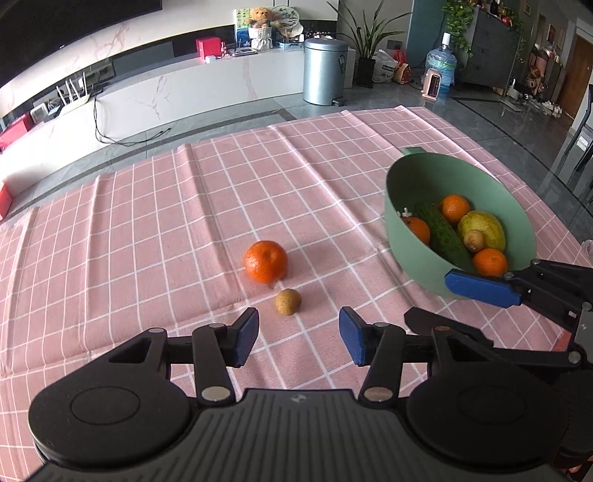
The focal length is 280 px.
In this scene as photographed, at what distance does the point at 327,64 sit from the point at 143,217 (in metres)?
1.398

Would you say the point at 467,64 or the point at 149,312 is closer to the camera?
the point at 149,312

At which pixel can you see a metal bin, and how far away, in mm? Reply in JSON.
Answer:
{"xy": [324, 71], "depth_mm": 1309}

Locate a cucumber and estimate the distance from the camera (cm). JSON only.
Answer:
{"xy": [443, 232], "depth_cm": 27.8}

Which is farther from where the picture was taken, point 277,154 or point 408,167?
point 277,154

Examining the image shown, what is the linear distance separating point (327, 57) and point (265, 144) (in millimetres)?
1186

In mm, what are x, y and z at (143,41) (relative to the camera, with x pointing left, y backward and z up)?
(904, -1081, 1208)

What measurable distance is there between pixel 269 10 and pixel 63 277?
70.23 inches

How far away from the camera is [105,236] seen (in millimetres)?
316

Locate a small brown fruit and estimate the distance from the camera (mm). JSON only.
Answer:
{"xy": [288, 301], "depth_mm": 249}

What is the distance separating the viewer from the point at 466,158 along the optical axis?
463 millimetres

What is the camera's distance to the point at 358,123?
50.9 cm

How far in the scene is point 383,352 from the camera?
8.1 centimetres

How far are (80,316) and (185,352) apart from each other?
264 millimetres

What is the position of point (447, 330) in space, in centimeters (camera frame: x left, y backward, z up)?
(-5.7, -9.1, -3.2)

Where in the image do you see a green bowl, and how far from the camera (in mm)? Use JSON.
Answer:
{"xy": [415, 267], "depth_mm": 245}

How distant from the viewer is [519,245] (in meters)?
0.250

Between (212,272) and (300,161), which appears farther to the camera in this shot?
(300,161)

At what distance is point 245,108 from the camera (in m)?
1.439

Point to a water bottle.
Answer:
(439, 67)

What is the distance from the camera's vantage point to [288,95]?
157.7 cm

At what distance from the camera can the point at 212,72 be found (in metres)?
1.259
